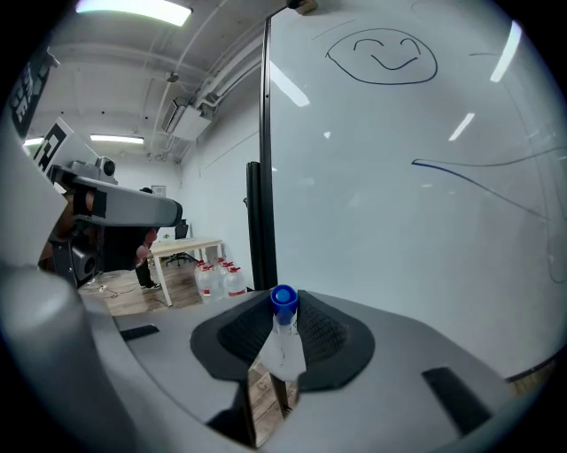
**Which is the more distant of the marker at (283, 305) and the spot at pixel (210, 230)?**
spot at pixel (210, 230)

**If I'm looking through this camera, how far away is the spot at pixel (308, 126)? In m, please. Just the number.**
0.130

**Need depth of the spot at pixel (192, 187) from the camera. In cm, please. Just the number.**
286.4

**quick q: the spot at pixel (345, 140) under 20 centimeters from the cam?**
yes

